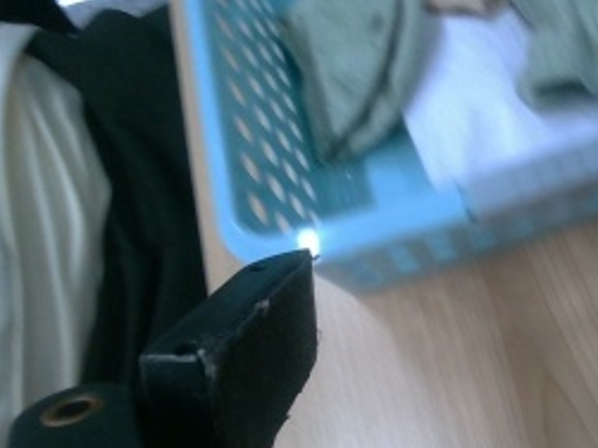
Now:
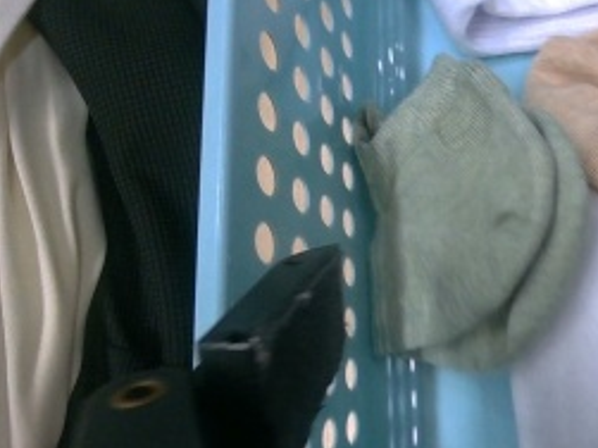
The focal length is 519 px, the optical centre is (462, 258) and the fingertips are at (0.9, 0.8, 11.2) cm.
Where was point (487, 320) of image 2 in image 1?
[379, 86]
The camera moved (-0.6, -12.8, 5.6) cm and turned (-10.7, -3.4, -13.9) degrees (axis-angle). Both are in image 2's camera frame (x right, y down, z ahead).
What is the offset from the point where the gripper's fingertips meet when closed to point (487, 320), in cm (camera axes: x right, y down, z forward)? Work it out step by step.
Same point in image 1: (379, 86)
Lens distortion: small
Corrected for the turn = (379, 86) rotated by (10.7, 3.4, 13.9) degrees = (464, -41)
Parallax in y = -41 - 320 = -361 px
Pixels from centre = -41 - 258 = -299 px
Depth = (focal length * move down - pixels from centre * move ahead) / parallax = (519 * (-12.8) - (-299) * 5.6) / (-361) = (-6643.2 - (-1674.4)) / (-361) = -4968.8 / (-361) = 13.8 cm
Right of the camera = (x - centre x) * depth / focal length = (487 - 462) * 13.8 / 519 = 0.7 cm
Down from the camera = (y - centre y) * depth / focal length = (320 - 258) * 13.8 / 519 = 1.6 cm
From the fingertips = (right, down, depth) - fingertips = (0.7, 1.6, 13.8) - (0.9, 0.8, 11.2) = (-0.2, 0.8, 2.6) cm
Between the fingers? no
